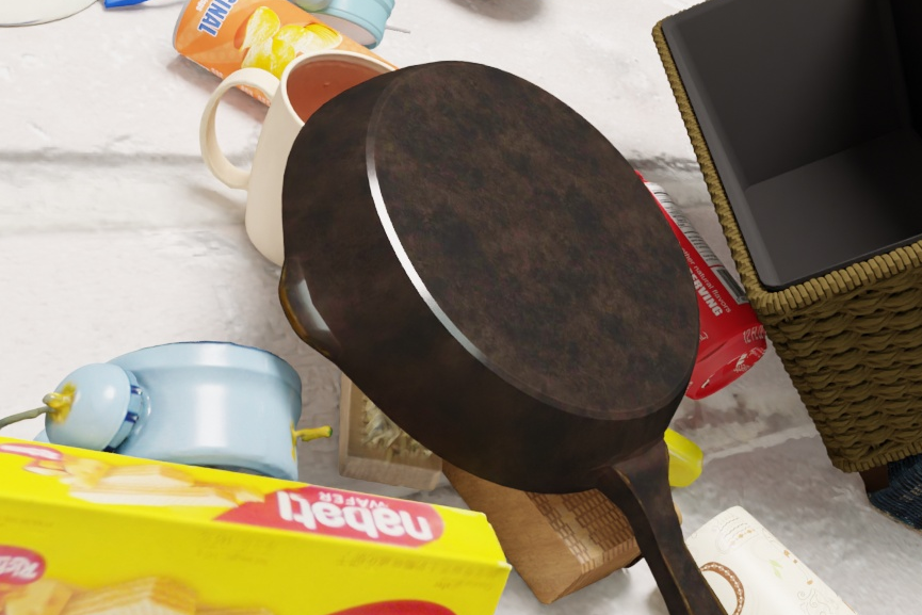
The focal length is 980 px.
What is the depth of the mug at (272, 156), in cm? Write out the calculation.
Endpoints: (382, 61), (267, 260)
Actual size ≈ 12.4 cm
Size in pixels = √((382 - 267)² + (260 - 61)²) = 230 px
Distance from the camera = focal length × actual size / size in pixels = 980 × 12.4 / 230 = 52.8 cm
